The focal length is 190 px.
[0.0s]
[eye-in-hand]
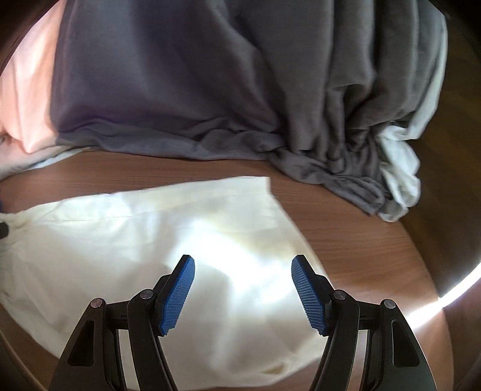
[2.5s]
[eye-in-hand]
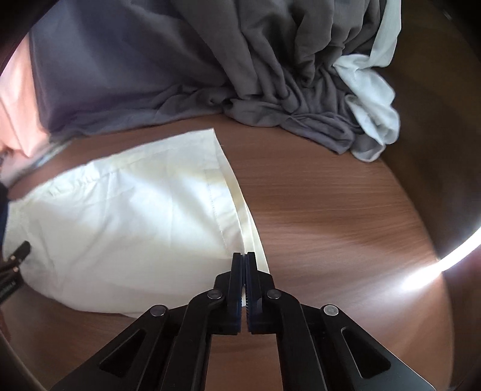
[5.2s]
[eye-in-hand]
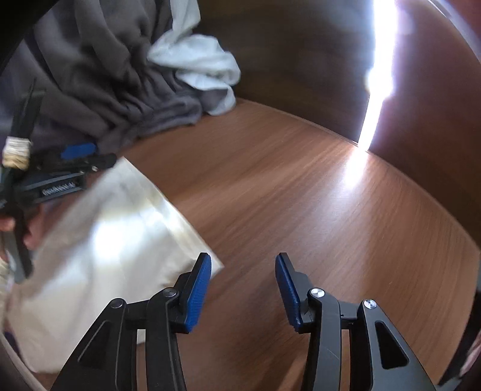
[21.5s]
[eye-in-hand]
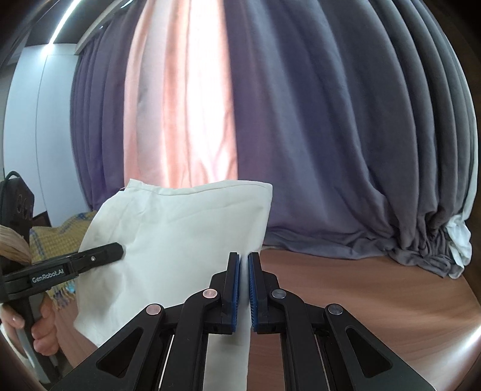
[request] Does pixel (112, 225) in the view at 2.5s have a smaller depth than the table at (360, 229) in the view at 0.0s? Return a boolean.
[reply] true
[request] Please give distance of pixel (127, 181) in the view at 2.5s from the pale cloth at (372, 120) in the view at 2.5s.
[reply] about 0.366m
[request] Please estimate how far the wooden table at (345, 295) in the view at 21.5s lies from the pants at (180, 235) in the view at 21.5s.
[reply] about 0.407m
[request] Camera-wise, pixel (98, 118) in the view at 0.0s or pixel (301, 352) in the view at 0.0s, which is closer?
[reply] pixel (301, 352) in the view at 0.0s
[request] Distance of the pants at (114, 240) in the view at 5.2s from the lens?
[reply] about 0.166m
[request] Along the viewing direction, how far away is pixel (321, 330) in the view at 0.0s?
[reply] about 0.063m
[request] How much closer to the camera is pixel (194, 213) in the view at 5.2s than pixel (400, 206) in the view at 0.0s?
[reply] 0.087m
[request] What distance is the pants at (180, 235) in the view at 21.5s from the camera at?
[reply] about 0.158m
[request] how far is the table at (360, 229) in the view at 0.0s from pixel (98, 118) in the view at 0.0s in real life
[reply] about 0.530m
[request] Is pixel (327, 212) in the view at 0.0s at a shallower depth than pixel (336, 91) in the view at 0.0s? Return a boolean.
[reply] false
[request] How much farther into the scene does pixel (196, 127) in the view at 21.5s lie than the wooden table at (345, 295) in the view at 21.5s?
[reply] about 0.091m
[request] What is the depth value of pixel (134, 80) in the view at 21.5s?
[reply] about 0.462m
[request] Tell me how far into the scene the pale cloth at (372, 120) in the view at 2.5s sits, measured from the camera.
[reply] about 0.225m
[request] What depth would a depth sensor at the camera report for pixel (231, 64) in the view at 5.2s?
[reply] about 0.234m
